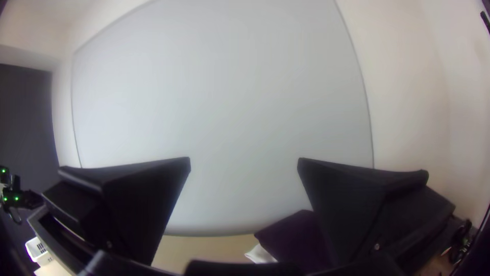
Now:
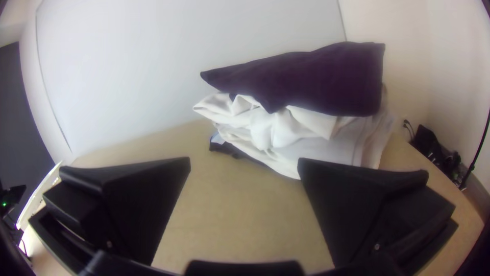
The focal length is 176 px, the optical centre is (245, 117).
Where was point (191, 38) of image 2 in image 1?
[234, 157]
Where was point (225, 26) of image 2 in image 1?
[267, 150]
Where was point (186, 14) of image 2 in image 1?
[231, 132]
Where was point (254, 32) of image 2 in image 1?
[292, 157]
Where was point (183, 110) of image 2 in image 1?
[219, 215]
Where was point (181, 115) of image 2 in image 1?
[217, 219]
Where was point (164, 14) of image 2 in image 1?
[208, 127]
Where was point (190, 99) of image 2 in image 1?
[227, 208]
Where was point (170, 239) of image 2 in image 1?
out of view
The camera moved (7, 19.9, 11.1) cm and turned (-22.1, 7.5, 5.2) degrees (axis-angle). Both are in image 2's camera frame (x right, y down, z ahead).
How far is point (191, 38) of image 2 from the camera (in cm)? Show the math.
Same point in image 1: (234, 157)
Lens distortion: too large to triangulate
Depth ≈ 60.8 cm
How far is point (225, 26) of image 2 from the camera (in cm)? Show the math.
Same point in image 1: (267, 150)
Lens distortion: too large to triangulate
Depth ≈ 60.5 cm
